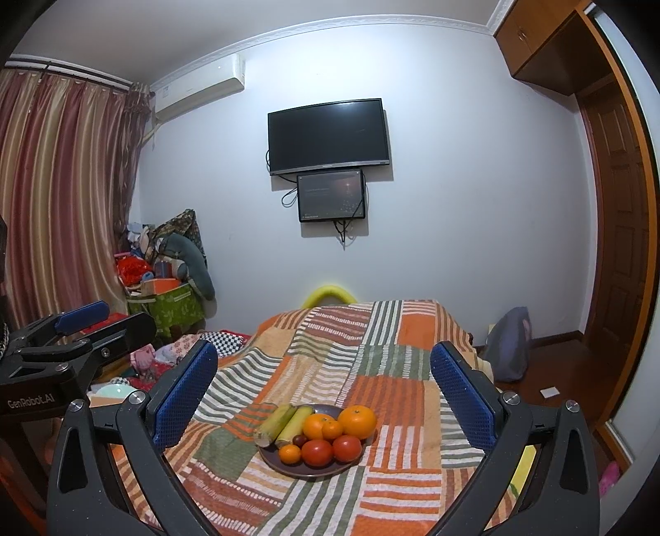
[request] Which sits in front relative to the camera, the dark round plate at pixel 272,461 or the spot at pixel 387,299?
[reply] dark round plate at pixel 272,461
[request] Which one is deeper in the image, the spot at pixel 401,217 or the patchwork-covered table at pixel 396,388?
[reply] spot at pixel 401,217
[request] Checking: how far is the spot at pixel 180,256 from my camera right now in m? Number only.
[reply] 1.581
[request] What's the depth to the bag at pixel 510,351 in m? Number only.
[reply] 1.141
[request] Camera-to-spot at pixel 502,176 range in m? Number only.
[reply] 1.231
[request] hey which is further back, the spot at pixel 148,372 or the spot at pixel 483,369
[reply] spot at pixel 148,372
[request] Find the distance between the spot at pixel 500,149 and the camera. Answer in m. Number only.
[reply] 1.193
